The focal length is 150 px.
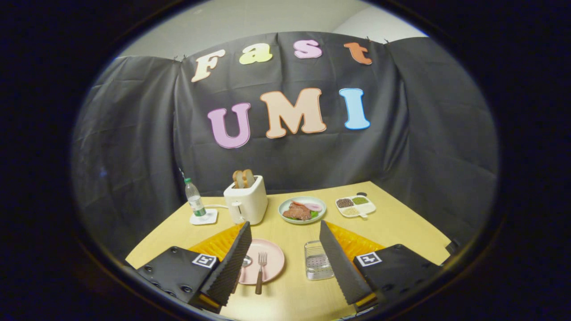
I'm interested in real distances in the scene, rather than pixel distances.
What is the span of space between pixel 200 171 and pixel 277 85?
0.796 metres

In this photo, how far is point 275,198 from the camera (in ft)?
2.390

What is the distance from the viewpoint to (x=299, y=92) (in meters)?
0.738

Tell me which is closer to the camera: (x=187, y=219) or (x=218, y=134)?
(x=187, y=219)

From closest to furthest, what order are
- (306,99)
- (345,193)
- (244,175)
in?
(244,175) → (345,193) → (306,99)

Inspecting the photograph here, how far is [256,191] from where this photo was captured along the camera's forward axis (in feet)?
1.717

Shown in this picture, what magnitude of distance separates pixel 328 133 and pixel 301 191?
425 mm

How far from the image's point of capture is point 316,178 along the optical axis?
86.1cm

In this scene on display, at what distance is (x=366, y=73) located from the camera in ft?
2.198

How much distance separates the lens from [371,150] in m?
0.768

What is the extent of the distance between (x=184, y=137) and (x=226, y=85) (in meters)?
0.495

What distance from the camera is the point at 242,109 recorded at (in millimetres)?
772

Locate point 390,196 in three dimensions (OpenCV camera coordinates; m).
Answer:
(0.501, 0.170, 0.574)

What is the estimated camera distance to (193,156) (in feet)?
2.745

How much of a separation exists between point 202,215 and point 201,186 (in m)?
0.425

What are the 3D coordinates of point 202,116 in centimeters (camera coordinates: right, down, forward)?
(-55.8, -37.4, 78.1)

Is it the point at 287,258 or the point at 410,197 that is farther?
the point at 410,197

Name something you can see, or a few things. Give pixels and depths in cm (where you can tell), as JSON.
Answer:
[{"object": "pink plate", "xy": [273, 257], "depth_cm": 33.8}, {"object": "white toaster", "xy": [246, 203], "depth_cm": 48.5}, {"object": "spoon", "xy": [245, 261]}, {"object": "wire cutlery holder", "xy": [317, 261]}, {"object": "water bottle", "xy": [194, 199]}]
